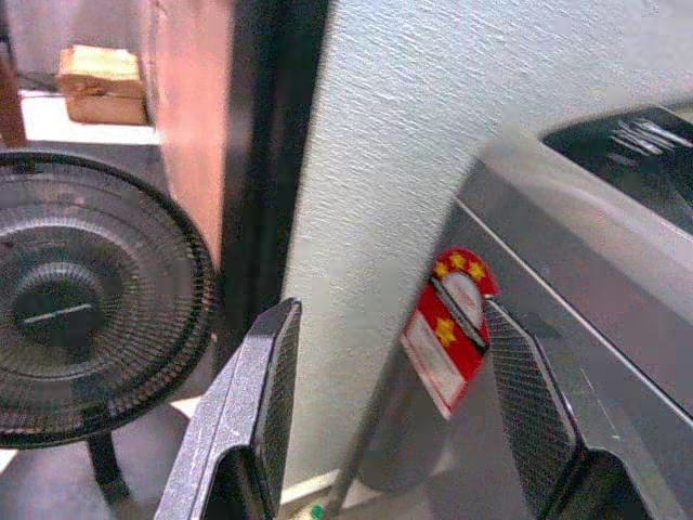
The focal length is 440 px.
The camera is separated from pixel column 510, row 286 by 238 millimetres.
The camera sees pixel column 393, row 258 at a depth of 496 millimetres.
From pixel column 269, row 450 to pixel column 493, row 241 it is 204 millimetres.
